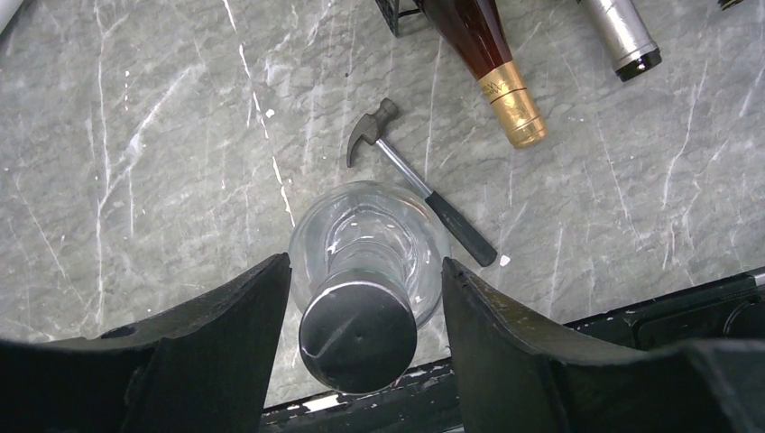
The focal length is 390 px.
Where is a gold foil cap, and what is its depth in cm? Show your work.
Location: (502, 85)
Endpoints: (494, 69), (533, 144)
Apparent size = sqrt((533 - 494)**2 + (144 - 69)**2) = 85 px
Physical size ~ 6.2 cm
Depth = focal length * physical size / apparent size = 390 * 6.2 / 85 = 28.4 cm
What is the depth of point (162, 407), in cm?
6.3
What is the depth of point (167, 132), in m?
0.338
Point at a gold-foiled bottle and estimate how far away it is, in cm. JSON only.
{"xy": [463, 18], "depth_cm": 28.0}
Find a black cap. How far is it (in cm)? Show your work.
Location: (357, 324)
Endpoints: (357, 272), (357, 392)
Apparent size = 392 - 272 = 120 px
Physical size ~ 3.3 cm
Depth = focal length * physical size / apparent size = 390 * 3.3 / 120 = 10.7 cm
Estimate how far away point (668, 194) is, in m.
0.346
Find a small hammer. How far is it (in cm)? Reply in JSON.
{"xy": [370, 126], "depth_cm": 32.4}
